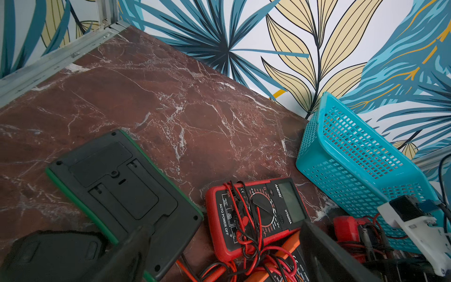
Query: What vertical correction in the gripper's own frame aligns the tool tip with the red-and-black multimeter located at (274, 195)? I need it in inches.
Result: down 4.5 in
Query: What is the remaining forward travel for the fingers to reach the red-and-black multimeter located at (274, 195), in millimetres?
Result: 140 mm
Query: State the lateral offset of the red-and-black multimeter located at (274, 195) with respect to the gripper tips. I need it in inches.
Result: right 3.4 in
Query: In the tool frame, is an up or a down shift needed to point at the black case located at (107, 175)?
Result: down
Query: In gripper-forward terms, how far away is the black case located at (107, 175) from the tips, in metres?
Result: 0.084 m
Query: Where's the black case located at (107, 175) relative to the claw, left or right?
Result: left
